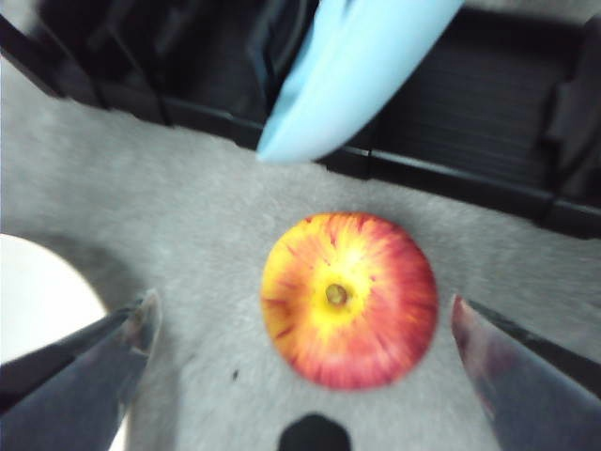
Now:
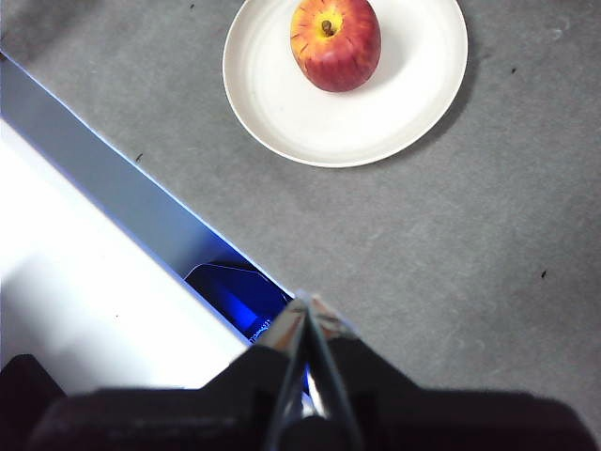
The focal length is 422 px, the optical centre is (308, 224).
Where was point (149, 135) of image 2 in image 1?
out of view
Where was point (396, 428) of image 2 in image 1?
on the gripper
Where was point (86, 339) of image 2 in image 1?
out of view
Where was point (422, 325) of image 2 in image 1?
out of view
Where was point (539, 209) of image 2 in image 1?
out of view
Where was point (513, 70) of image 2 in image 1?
[234, 376]
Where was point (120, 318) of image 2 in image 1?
out of view
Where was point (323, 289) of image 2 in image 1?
out of view
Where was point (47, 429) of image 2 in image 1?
on the gripper
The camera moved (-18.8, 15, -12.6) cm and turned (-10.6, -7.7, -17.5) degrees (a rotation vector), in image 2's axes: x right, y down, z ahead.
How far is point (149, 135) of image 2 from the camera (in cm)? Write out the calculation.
In image 1: out of view, so can't triangulate
Depth ≈ 38.9 cm
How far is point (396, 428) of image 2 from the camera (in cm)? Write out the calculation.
In image 1: it moves with the camera, so can't triangulate
Depth ≈ 5.3 cm
